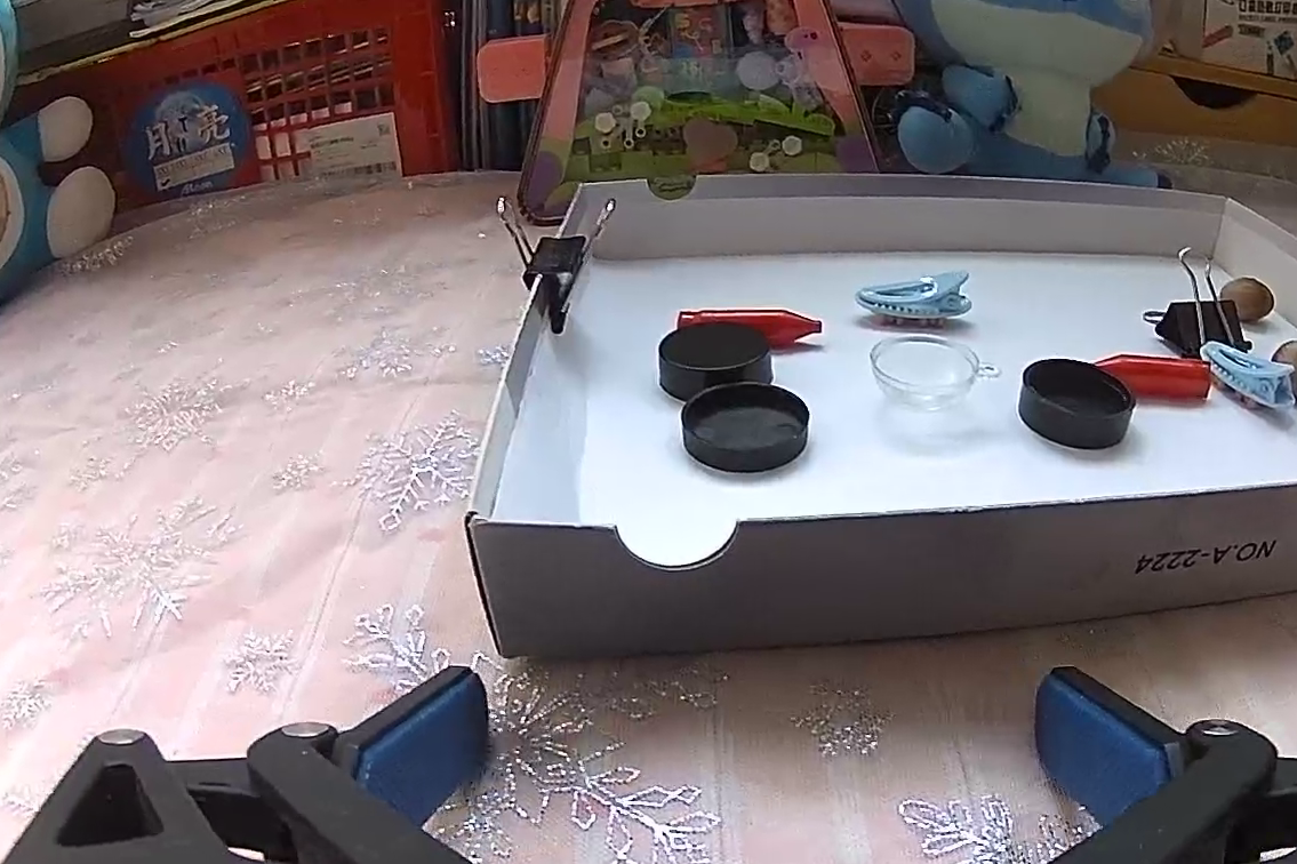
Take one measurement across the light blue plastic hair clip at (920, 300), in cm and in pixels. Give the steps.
Physical size ≈ 3.2 cm
Endpoints: (868, 311), (961, 293)
Size in pixels = √((961 − 868)² + (311 − 293)²) = 95 px
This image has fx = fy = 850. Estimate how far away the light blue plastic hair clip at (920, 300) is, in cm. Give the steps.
Depth = focal length × physical size ÷ size in pixels = 850 × 3.2 ÷ 95 = 28.6 cm
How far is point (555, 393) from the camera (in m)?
0.22
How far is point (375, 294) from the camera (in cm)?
31.5
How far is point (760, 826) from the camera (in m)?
0.13
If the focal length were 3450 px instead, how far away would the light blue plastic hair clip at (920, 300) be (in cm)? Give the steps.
Depth = focal length × physical size ÷ size in pixels = 3450 × 3.2 ÷ 95 = 116.2 cm
